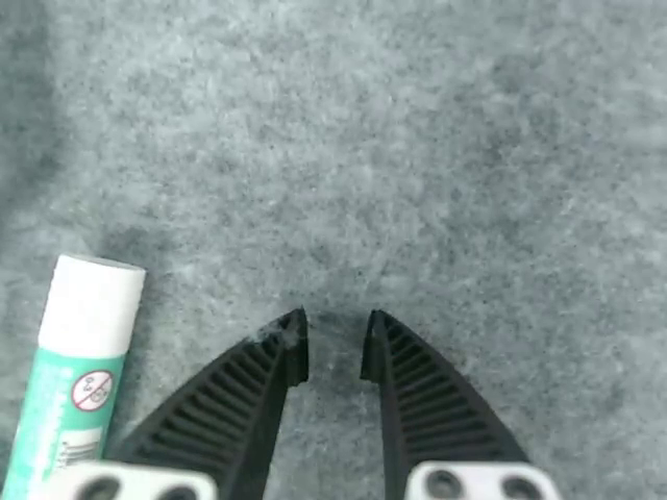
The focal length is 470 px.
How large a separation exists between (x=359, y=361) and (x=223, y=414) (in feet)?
0.18

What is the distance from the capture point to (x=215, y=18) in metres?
0.14

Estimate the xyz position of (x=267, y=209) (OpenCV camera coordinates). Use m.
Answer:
(-0.023, -0.012, 0.141)

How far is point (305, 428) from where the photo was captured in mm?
139

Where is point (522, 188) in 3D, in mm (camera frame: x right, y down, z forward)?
(55, -19, 144)

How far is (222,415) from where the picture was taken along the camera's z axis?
91mm

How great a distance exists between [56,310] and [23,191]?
44 millimetres

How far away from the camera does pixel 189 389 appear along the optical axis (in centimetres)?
9.7

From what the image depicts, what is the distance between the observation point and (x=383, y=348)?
113 mm

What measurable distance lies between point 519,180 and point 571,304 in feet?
0.13

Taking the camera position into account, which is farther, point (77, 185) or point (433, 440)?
point (77, 185)

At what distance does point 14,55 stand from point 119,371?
0.10 meters

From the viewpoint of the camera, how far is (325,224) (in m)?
0.14

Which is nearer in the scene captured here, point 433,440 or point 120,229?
point 433,440

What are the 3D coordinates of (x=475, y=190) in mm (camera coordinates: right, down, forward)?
(40, -19, 143)

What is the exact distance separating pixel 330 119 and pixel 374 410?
0.09 m

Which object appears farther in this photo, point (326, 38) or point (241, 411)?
point (326, 38)

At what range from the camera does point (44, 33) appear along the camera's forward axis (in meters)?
0.14

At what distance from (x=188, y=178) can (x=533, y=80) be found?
0.359 ft

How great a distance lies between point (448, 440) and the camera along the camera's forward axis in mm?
86

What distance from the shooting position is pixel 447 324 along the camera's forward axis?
0.14 m
